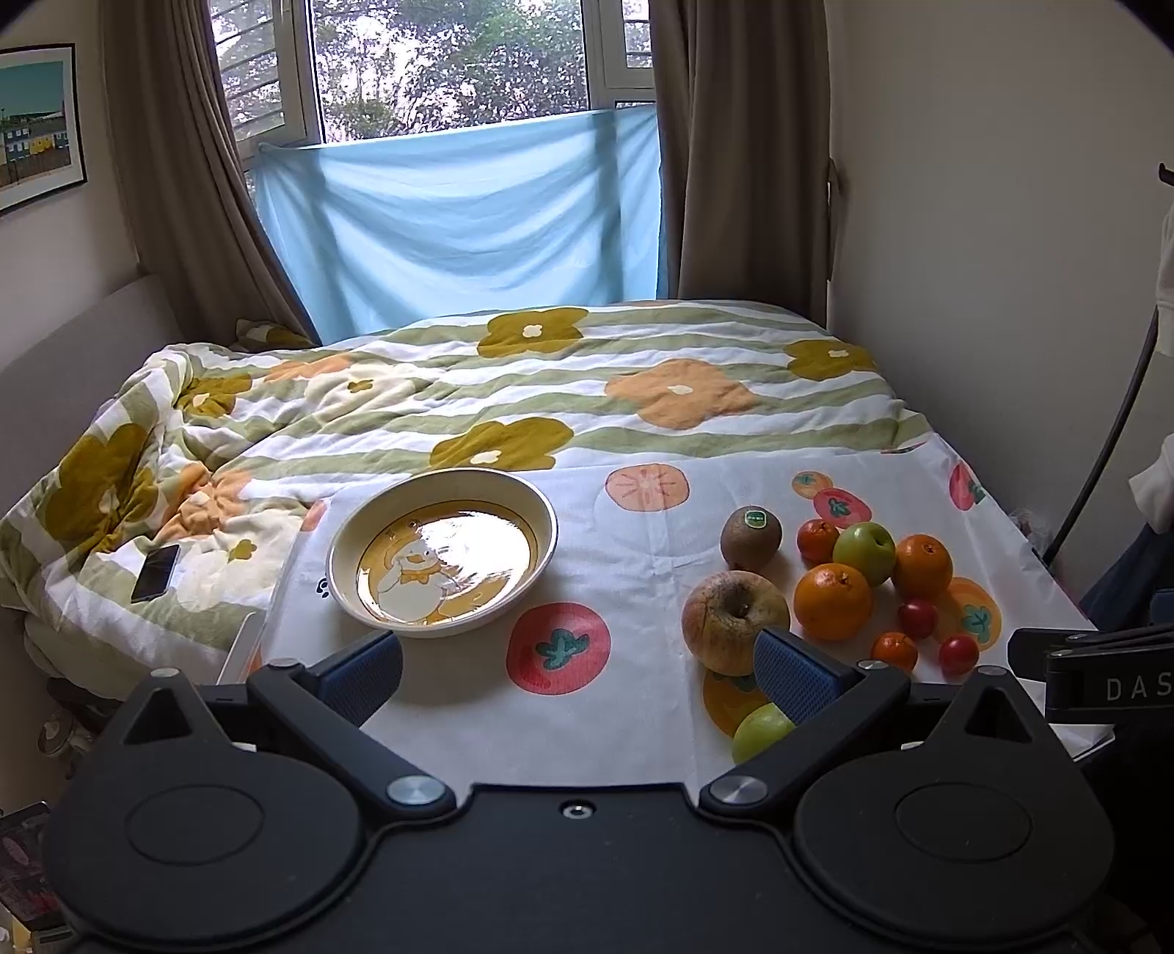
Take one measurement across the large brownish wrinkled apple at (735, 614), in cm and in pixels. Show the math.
Physical size ≈ 6.9 cm
Opposite edges: (699, 663), (763, 578)
Apparent size = √((763 - 699)² + (663 - 578)²) = 106 px
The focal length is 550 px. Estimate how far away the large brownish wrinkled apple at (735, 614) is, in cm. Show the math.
Distance = focal length · physical size / apparent size = 550 · 6.9 / 106 = 35.8 cm
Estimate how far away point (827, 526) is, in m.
0.424
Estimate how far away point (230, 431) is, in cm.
101.9
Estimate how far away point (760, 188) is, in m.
1.331
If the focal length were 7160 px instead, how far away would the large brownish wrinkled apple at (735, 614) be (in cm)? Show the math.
Distance = focal length · physical size / apparent size = 7160 · 6.9 / 106 = 466.1 cm
